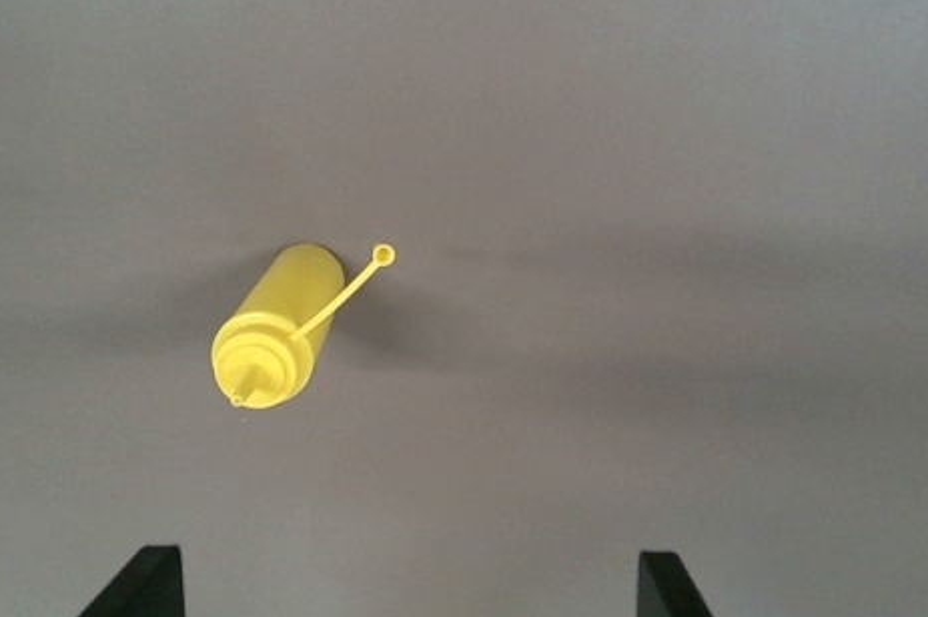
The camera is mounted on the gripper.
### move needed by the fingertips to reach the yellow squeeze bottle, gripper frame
0.078 metres to the left, 0.011 metres up and 0.194 metres forward in the hand's frame.

